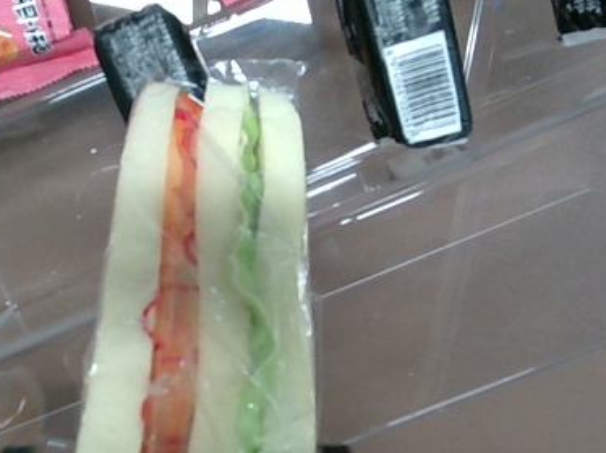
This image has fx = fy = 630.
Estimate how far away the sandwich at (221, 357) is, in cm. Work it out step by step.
True size ≈ 4.9 cm
Edge pixels: (91, 356), (313, 358)
Apparent size = √((313 - 91)² + (358 - 356)²) = 222 px
Depth = focal length · true size / apparent size = 630 · 4.9 / 222 = 13.9 cm
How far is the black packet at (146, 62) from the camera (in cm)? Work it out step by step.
True size ≈ 2.9 cm
Edge pixels: (106, 78), (193, 45)
Apparent size = √((193 - 106)² + (78 - 45)²) = 93 px
Depth = focal length · true size / apparent size = 630 · 2.9 / 93 = 19.6 cm
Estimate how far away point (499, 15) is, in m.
0.32
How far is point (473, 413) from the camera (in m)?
0.37
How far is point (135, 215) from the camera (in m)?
0.16
